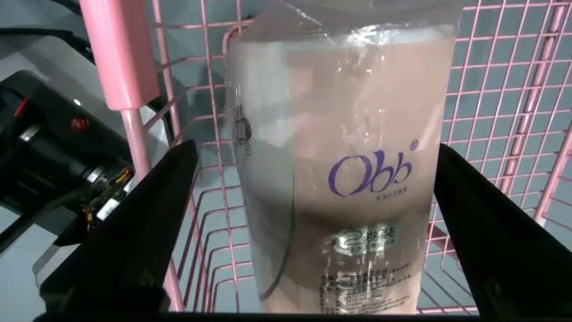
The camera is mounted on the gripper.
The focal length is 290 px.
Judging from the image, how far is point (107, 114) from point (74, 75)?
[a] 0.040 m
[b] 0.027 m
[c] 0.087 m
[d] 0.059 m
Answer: [c] 0.087 m
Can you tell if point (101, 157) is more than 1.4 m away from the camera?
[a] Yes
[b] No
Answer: [b] No
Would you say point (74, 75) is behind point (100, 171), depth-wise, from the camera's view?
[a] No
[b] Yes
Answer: [a] No
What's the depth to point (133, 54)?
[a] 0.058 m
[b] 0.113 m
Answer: [b] 0.113 m
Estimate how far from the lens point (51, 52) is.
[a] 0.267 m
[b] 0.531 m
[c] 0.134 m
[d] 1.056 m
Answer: [b] 0.531 m
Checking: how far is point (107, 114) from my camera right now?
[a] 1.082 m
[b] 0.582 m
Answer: [b] 0.582 m
